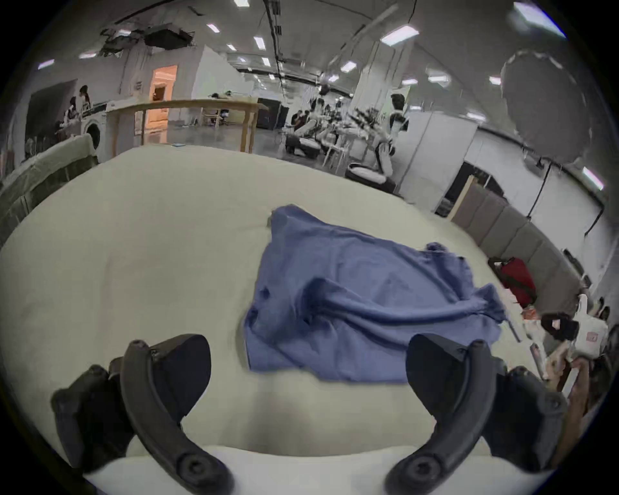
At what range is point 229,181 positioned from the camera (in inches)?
17.61

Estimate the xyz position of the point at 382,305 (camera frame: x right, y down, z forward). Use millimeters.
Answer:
(107, 84, 247)

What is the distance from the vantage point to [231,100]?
41.46 inches

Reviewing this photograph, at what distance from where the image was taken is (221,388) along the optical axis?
11.4 centimetres

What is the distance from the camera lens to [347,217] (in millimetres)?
471

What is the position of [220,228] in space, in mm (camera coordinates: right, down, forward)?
(-150, -33, 283)

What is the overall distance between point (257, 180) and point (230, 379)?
0.495m

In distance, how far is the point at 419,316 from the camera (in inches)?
9.21

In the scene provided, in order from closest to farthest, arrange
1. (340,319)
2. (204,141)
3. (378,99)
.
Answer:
(340,319)
(204,141)
(378,99)

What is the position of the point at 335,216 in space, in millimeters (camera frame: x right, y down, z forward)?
(64, -80, 451)

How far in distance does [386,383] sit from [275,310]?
0.152m

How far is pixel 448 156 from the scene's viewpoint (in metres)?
2.012

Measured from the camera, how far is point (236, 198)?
37.9cm

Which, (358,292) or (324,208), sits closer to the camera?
(358,292)

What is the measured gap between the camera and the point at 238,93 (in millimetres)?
5079

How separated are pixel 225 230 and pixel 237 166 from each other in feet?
1.326

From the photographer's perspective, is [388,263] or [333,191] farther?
[333,191]

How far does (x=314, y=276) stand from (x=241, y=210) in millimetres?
207

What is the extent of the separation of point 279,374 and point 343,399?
0.068 metres

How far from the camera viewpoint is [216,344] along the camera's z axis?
0.476 feet

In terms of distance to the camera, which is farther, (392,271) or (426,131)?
(426,131)

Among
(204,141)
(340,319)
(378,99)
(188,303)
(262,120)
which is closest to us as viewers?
(188,303)

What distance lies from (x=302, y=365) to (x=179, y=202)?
0.364 meters
